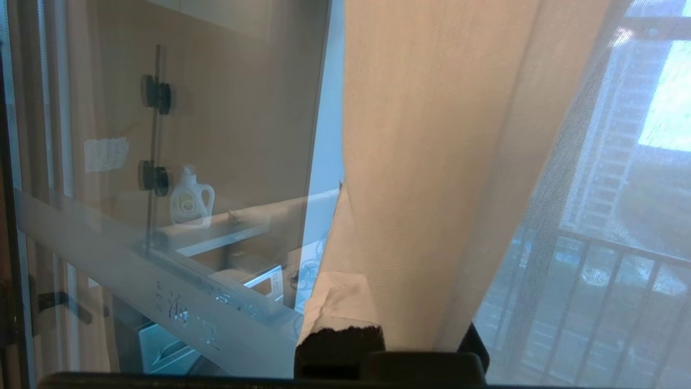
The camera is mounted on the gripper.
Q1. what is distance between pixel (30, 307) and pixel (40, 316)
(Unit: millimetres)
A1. ~27mm

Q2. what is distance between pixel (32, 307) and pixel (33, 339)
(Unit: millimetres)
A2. ~63mm

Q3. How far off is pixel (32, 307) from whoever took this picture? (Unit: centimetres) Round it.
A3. ~58cm

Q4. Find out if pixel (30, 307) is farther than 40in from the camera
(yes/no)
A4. No

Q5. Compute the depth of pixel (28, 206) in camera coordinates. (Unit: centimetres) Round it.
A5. ~55cm

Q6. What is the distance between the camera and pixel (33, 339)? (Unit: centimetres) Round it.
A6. ~60cm

